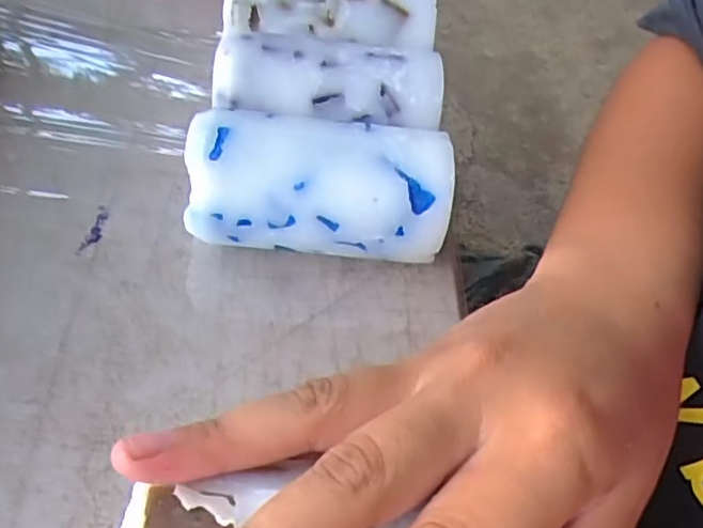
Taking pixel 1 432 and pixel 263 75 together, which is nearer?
pixel 1 432

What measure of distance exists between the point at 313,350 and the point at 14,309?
0.109 metres

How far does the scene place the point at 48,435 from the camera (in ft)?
0.661

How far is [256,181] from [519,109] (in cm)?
133.7

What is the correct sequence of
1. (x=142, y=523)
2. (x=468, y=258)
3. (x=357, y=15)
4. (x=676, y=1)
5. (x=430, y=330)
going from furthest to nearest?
(x=468, y=258)
(x=676, y=1)
(x=357, y=15)
(x=430, y=330)
(x=142, y=523)

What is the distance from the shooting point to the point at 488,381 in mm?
154

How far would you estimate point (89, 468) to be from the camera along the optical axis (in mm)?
197

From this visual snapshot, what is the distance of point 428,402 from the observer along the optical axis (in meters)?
0.150

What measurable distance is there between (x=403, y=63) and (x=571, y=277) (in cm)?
11.0

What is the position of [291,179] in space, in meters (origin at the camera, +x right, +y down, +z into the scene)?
(-0.021, -0.029, 0.218)

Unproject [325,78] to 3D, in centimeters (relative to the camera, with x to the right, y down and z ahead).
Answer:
(-1.0, -7.3, 24.9)

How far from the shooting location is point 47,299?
0.764ft

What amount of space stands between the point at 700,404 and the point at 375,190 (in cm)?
13.3

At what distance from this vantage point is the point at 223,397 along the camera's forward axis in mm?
216

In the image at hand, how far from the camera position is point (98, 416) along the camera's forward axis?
20.7 centimetres

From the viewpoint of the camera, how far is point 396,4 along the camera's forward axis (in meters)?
0.285

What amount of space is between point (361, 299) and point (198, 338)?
0.063 metres

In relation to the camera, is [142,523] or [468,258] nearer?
[142,523]

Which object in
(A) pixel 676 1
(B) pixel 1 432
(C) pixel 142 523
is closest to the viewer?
(C) pixel 142 523

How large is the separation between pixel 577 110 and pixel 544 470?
1389mm

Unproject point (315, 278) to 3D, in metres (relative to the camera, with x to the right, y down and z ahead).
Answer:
(-0.014, 0.006, 0.249)

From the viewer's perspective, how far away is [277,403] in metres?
0.157
